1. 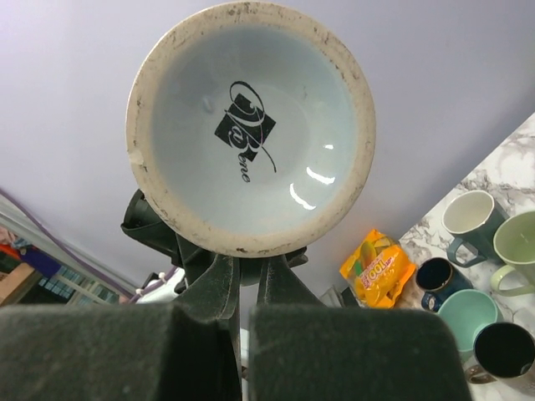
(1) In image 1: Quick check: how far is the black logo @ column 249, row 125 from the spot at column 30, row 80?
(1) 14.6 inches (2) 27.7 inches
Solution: (2) 27.7 inches
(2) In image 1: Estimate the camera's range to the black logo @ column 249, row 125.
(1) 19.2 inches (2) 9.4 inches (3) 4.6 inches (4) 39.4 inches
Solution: (3) 4.6 inches
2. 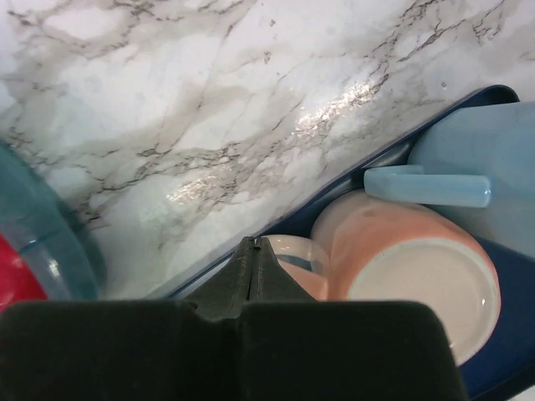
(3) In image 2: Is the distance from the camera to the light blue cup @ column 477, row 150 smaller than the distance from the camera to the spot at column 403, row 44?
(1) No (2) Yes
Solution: (2) Yes
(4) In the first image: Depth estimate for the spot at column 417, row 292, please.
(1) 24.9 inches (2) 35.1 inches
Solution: (1) 24.9 inches
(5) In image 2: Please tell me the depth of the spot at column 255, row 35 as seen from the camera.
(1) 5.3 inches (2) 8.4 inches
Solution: (2) 8.4 inches
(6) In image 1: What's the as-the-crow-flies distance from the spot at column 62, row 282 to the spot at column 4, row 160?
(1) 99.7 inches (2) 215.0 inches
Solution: (1) 99.7 inches
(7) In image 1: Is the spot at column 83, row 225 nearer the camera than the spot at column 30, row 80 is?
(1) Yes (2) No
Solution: (2) No
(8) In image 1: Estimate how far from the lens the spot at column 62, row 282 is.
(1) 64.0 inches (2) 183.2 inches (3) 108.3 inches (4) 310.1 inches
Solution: (3) 108.3 inches
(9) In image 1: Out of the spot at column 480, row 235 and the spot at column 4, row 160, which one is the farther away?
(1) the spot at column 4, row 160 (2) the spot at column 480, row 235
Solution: (1) the spot at column 4, row 160
